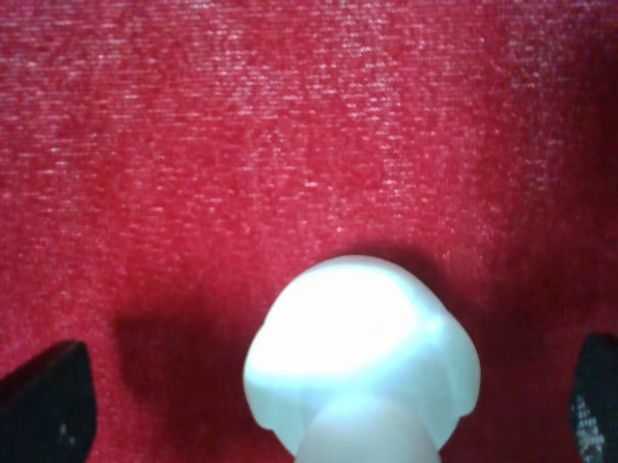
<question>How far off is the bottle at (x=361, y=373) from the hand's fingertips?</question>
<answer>Approximately 2.0 cm.</answer>
